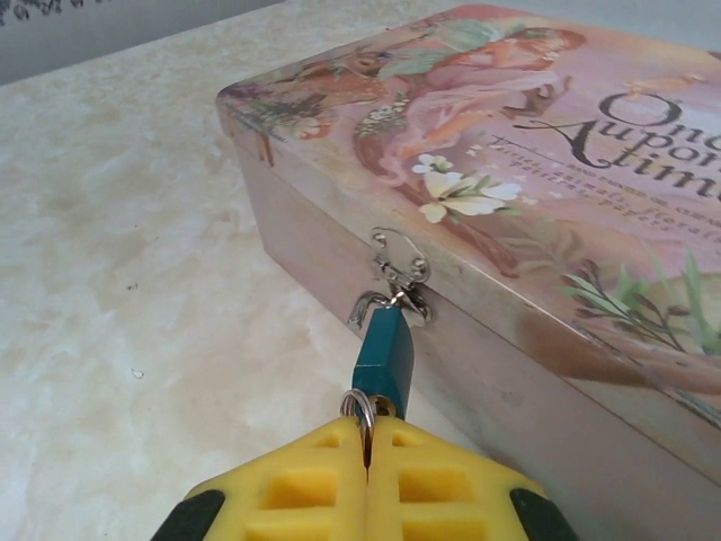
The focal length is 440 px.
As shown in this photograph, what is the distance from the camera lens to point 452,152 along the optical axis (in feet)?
0.480

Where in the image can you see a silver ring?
(357, 407)

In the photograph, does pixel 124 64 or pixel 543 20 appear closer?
pixel 543 20

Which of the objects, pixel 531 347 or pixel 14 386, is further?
pixel 14 386

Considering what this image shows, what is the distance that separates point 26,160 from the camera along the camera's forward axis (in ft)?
1.097

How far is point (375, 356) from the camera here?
0.100 meters

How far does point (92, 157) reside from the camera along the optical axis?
331 mm

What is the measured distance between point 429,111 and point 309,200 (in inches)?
2.25

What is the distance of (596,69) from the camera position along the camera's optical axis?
7.24 inches

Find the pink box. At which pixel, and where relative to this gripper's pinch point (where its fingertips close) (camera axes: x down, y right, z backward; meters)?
[541, 192], offset (-0.060, 0.052, -0.036)

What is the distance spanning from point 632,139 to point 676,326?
0.081 m

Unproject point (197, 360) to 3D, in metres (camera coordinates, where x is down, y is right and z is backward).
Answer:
(0.038, -0.073, -0.197)

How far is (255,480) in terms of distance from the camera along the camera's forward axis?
0.219ft

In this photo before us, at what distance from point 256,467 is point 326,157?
0.105 metres

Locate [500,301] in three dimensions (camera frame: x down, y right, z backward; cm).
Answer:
(0.6, 3.4, -10.7)

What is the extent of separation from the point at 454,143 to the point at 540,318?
74mm

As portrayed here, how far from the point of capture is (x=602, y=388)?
0.095m

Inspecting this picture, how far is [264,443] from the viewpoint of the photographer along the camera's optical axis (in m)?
0.168
